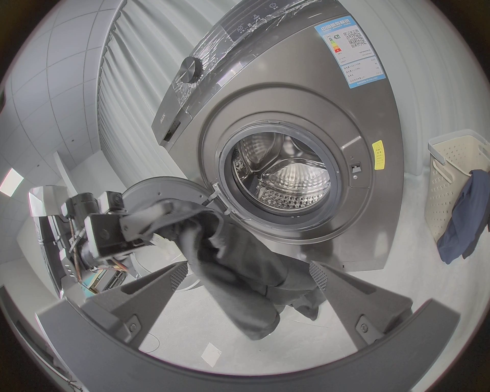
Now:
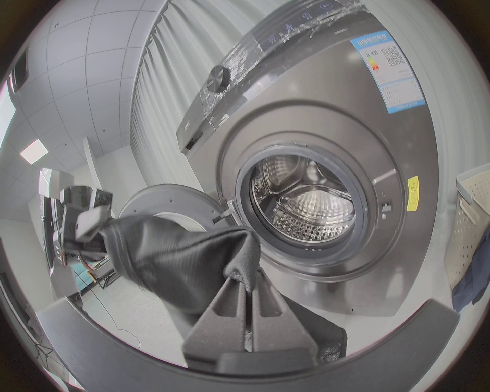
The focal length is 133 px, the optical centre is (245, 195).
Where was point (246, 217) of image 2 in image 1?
[233, 196]
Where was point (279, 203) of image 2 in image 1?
[261, 180]
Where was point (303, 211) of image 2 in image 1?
[285, 184]
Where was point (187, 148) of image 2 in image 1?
[165, 140]
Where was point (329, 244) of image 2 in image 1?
[311, 209]
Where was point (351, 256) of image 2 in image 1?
[331, 216]
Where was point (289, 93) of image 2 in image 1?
[259, 77]
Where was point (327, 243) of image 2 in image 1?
[310, 208]
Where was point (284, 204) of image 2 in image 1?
[266, 180]
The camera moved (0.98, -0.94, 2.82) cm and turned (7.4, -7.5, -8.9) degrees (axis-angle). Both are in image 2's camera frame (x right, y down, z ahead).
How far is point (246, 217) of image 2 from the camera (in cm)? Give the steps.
Same point in image 1: (233, 196)
Lens distortion: small
With the camera's turn undone = (233, 196) rotated by (-7.4, 7.5, 8.9) degrees = (249, 213)
Parallax in y = 213 - 217 = -4 px, too small to triangulate
Depth by eye: about 40.6 cm
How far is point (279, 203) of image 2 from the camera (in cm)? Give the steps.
Same point in image 1: (261, 180)
Lens distortion: small
With the camera's turn undone = (261, 180) rotated by (-7.4, 7.5, 8.9) degrees = (280, 201)
Parallax in y = 201 - 203 = -2 px, too small to triangulate
Depth by eye: about 67.5 cm
